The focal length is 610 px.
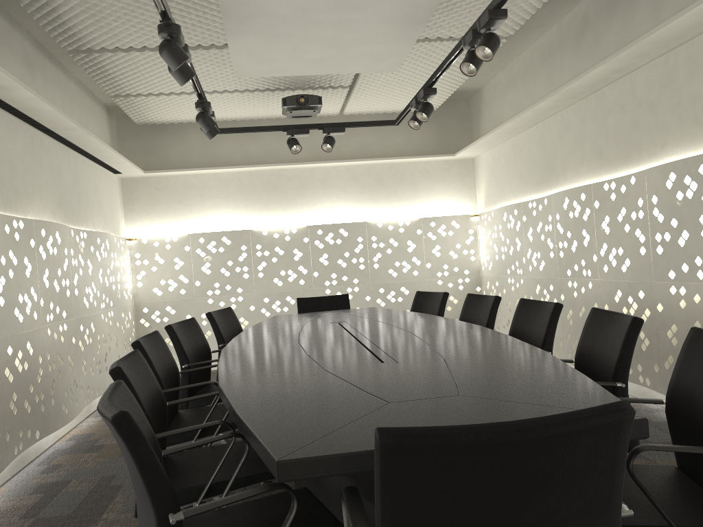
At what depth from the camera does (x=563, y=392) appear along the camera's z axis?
4.79 feet

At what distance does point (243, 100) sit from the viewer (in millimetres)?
5348

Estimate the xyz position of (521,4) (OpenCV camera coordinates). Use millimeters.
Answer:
(1034, -1577, 3704)

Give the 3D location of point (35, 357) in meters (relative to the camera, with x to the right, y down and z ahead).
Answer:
(-1.82, 0.54, 3.51)

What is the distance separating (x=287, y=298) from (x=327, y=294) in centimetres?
43

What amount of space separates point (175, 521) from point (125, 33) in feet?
10.9

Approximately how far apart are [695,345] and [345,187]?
16.4 ft

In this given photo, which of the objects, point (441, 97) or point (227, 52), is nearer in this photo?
point (227, 52)

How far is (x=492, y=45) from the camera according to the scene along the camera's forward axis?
274 centimetres

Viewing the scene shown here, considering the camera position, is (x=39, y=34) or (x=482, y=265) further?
(x=482, y=265)

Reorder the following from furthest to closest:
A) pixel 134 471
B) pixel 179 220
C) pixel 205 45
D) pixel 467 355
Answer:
pixel 179 220
pixel 205 45
pixel 467 355
pixel 134 471

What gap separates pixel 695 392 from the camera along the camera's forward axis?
159 centimetres

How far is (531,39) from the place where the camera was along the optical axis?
4.87 meters

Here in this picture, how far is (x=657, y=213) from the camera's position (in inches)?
140

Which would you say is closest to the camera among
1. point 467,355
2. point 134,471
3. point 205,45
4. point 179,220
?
point 134,471

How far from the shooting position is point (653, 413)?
3.51m

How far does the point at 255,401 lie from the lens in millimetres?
1630

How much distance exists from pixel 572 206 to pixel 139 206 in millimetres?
4159

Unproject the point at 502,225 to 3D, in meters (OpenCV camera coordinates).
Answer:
(1.42, -0.36, 5.73)

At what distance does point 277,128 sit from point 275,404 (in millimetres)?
3465

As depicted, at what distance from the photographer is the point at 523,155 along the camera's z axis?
17.5ft

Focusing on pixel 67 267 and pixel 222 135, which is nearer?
pixel 67 267

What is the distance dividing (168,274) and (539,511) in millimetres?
5542
